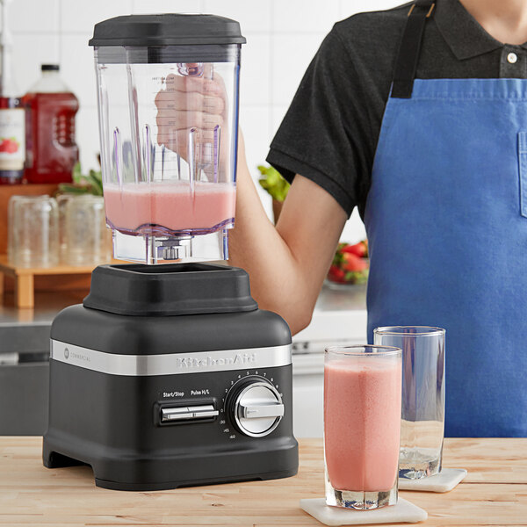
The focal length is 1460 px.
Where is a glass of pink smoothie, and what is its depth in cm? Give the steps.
Pixel: (361, 426)
Edges: (361, 508), (364, 345)
Span in pixels = sqrt((364 - 361)^2 + (508 - 345)^2) = 163 px
Actual span: about 14.5 cm
Distance from the camera = focal length * actual span / span in pixels = 1460 * 14.5 / 163 = 129.9 cm
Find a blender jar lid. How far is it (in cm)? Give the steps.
Pixel: (166, 31)
Edges: (94, 31), (240, 31)
Span in pixels = 240 - 94 = 146 px
Actual span: about 13.9 cm
Distance from the camera = focal length * actual span / span in pixels = 1460 * 13.9 / 146 = 139.0 cm
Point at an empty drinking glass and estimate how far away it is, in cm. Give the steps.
Pixel: (419, 396)
Edges: (415, 326), (424, 475)
Span in pixels = sqrt((424 - 415)^2 + (475 - 326)^2) = 149 px
Actual span: about 14.2 cm
Distance from the camera = focal length * actual span / span in pixels = 1460 * 14.2 / 149 = 139.1 cm
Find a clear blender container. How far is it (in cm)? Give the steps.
Pixel: (169, 133)
Edges: (165, 14), (172, 262)
Span in pixels = sqrt((172 - 165)^2 + (262 - 14)^2) = 248 px
Actual span: about 24.7 cm
Distance from the camera = focal length * actual span / span in pixels = 1460 * 24.7 / 248 = 145.4 cm
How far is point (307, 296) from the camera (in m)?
1.86
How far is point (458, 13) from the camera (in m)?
1.89
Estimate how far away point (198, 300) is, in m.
1.40
